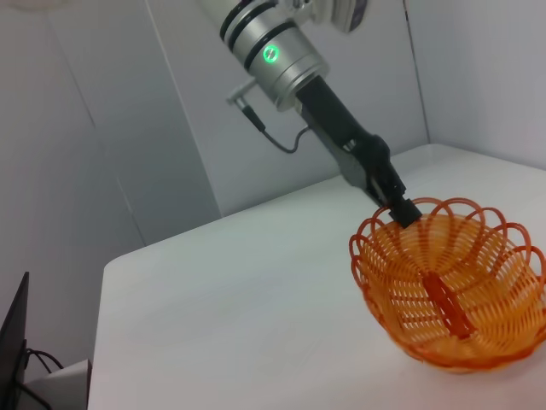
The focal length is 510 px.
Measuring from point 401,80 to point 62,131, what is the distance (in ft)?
2.335

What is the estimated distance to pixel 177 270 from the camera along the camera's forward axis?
2.352 ft

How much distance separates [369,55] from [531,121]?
0.988ft

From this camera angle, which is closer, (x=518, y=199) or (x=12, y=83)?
(x=518, y=199)

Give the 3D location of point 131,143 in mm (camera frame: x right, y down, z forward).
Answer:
(-327, -141, 1157)

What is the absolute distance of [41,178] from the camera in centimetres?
113.6

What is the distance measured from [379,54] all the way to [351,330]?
1.845 feet

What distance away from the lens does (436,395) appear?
0.373m

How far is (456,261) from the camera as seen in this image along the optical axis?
448mm

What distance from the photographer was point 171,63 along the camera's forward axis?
2.636ft

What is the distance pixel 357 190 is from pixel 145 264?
0.344 m

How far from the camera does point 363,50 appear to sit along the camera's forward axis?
0.874 meters

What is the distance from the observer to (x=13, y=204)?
44.77 inches

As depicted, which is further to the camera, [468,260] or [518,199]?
[518,199]

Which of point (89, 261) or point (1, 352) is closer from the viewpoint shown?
point (1, 352)

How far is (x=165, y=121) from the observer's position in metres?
1.159

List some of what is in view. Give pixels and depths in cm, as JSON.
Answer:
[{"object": "basket", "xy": [450, 294], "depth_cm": 43.3}]

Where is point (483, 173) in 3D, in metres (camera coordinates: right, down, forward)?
(0.287, -0.046, 0.728)
